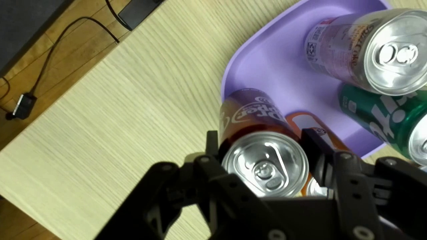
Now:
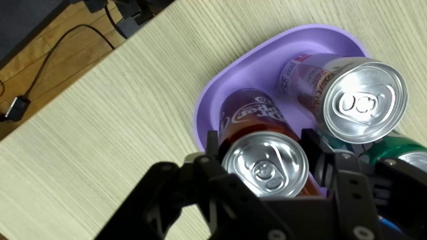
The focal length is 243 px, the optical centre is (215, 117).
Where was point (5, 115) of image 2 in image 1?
[12, 113]
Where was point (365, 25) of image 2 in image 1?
out of view
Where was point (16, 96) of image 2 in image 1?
[22, 94]
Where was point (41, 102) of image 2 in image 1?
[48, 98]
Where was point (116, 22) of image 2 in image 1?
[117, 12]
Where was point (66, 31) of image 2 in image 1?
[68, 24]
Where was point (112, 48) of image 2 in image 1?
[115, 39]
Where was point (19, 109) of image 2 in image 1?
[26, 106]
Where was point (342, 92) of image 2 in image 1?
[381, 44]
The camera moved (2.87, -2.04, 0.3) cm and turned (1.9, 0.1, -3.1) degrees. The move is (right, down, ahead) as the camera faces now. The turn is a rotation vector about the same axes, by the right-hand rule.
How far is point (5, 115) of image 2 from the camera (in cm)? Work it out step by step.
Match in image 1: (12, 113)
Lens distortion: small
With the camera's turn undone = (12, 113) rotated by (-1.9, -0.1, 3.1) degrees = (12, 110)
Shift in x = 12 - 5 = 7 px, too small to triangulate
Depth: about 103.5 cm
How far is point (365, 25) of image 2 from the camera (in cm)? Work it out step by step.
Match in image 1: out of view, so can't triangulate
Depth: about 24.2 cm
